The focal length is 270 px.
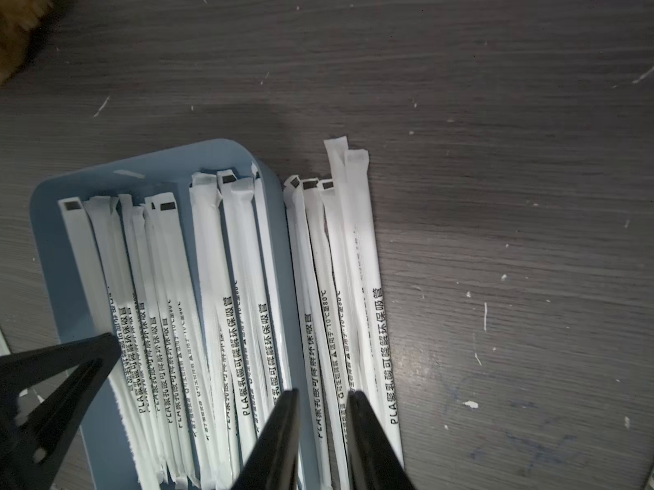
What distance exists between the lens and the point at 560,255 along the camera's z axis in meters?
0.151

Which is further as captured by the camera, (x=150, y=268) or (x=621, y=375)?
(x=150, y=268)

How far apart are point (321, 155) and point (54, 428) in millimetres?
216

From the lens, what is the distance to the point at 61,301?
205 mm

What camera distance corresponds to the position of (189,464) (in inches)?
9.34

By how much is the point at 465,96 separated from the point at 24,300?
1.443 ft

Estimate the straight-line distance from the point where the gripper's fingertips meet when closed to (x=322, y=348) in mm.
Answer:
94

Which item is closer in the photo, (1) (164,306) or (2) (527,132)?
(2) (527,132)

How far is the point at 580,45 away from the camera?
135mm

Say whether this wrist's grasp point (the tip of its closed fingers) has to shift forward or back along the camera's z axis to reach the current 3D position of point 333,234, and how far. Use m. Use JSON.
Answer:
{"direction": "forward", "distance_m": 0.084}

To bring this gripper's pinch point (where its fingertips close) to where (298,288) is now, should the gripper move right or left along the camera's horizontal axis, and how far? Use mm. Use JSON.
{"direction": "left", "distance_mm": 22}

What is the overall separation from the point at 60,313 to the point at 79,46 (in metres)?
0.195

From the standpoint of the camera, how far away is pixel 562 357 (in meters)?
0.158

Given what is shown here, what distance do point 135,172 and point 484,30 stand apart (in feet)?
0.743

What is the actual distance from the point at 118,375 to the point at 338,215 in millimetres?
229

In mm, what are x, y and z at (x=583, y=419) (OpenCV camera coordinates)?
(152, 97, 159)

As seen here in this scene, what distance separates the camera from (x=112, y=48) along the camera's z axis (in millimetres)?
214

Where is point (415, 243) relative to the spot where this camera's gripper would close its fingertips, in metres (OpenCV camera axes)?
(0.053, -0.052, 0.076)

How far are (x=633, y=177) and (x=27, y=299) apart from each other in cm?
50.1

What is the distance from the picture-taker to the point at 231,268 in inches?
7.99

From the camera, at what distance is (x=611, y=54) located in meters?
0.132

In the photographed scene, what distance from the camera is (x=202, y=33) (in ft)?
0.628

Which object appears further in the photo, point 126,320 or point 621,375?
point 126,320

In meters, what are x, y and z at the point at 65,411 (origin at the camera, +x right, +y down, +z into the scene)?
(-0.154, 0.091, 0.164)

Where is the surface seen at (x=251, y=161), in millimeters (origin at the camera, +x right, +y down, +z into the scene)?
(-48, -49, 174)
